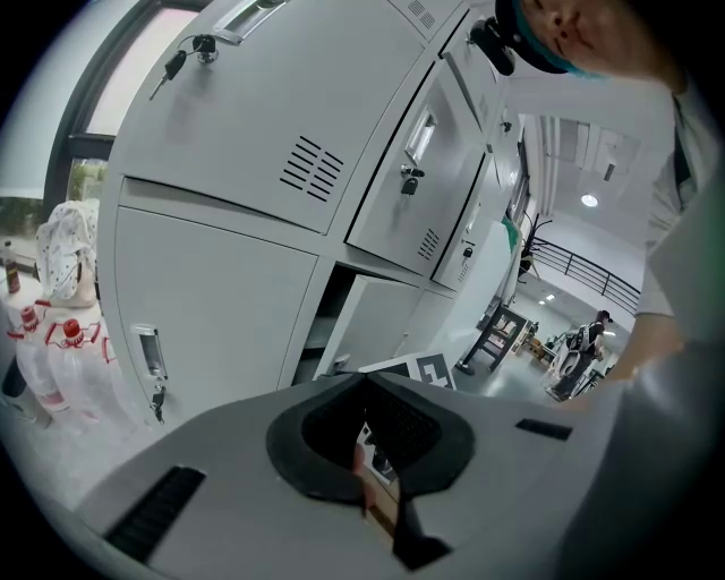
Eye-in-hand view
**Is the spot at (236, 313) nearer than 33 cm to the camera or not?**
yes

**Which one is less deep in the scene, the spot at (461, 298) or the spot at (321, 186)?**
the spot at (321, 186)

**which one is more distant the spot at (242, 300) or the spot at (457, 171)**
the spot at (457, 171)

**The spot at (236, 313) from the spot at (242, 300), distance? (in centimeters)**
2.2 cm

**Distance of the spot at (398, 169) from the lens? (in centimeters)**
22.3 cm

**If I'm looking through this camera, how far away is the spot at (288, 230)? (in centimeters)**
19.9 cm

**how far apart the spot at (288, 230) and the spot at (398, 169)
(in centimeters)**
18.3 cm

